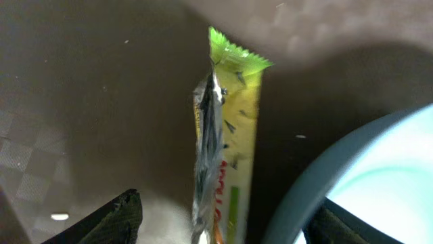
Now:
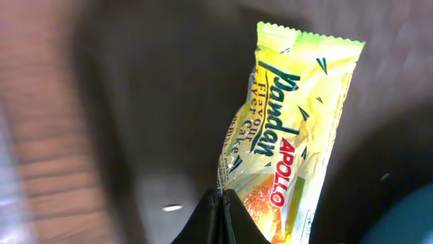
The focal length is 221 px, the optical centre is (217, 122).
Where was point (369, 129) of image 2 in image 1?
[276, 85]
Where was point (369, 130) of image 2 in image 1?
[276, 86]
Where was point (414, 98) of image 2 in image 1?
[320, 42]
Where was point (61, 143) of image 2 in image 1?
out of view
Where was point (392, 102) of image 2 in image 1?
[296, 50]
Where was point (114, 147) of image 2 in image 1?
out of view
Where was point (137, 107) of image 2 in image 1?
out of view
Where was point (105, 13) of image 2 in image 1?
out of view
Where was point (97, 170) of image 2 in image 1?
out of view
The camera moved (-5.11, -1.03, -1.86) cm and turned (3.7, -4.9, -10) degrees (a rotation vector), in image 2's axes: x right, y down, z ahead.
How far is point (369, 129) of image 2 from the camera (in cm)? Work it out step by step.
In image 1: (276, 85)
Lens distortion: small
Without the rotation = (276, 85) rotated by (-3.7, 4.9, 10) degrees = (301, 111)
Disparity in x = 301 - 369 = -68 px
Pixels from centre = 301 - 217 = 84 px
Depth = (focal length * move right - pixels from centre * move ahead) / disparity = (221 * (-5.11) - 84 * (-1.86)) / (-68) = (-1129.31 - (-156.24)) / (-68) = -973.07 / (-68) = 14.3 cm
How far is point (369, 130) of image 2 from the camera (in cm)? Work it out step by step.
In image 1: (276, 86)
Lens distortion: small
Without the rotation = (276, 86) rotated by (-3.7, 4.9, 10) degrees = (300, 112)
Disparity in x = 300 - 369 = -69 px
Pixels from centre = 300 - 217 = 83 px
Depth = (focal length * move right - pixels from centre * move ahead) / disparity = (221 * (-5.11) - 83 * (-1.86)) / (-69) = (-1129.31 - (-154.38)) / (-69) = -974.93 / (-69) = 14.1 cm
